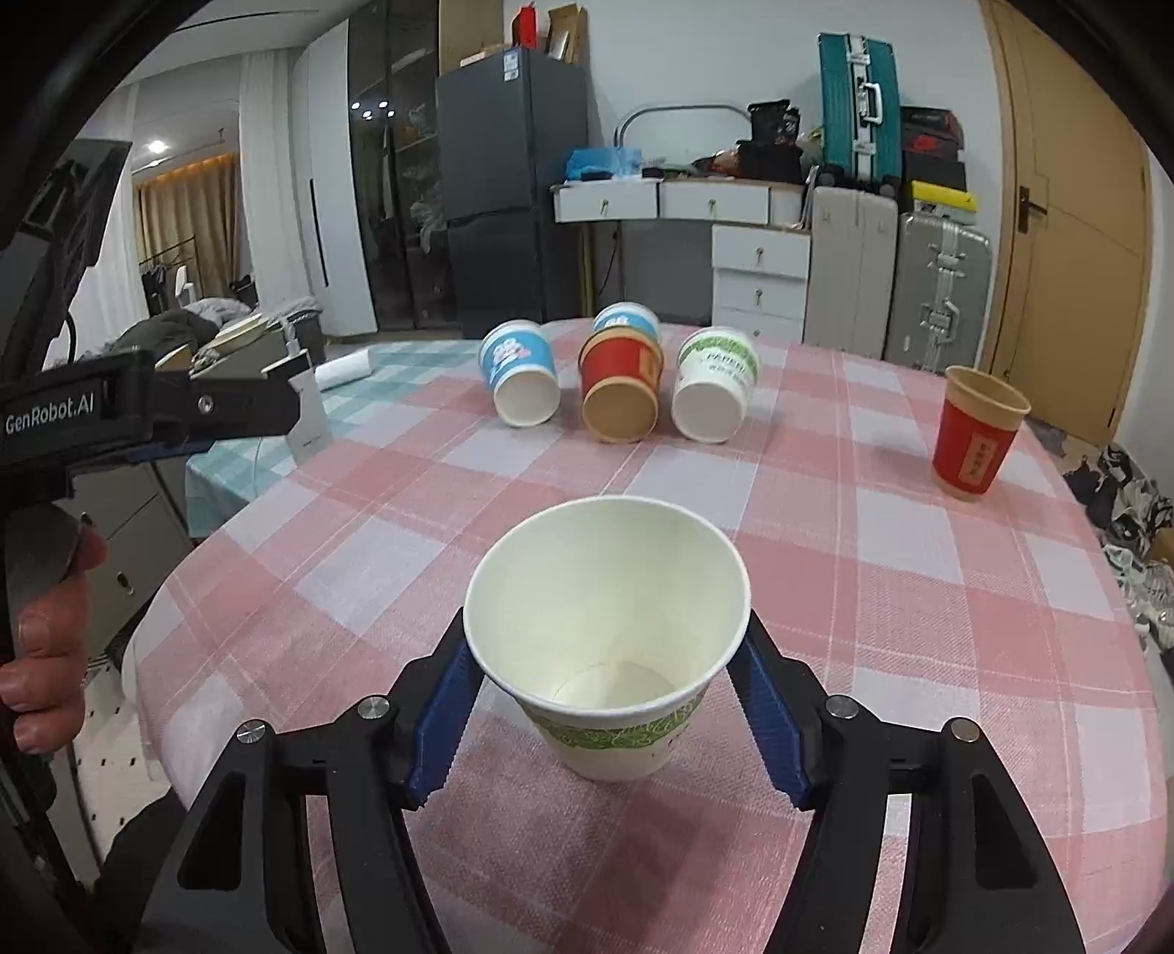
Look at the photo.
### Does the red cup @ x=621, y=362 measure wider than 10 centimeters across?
No

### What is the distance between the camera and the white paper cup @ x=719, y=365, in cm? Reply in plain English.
Close to 32 centimeters.

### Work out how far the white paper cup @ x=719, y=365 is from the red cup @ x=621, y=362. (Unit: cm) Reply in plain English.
They're about 7 centimeters apart.

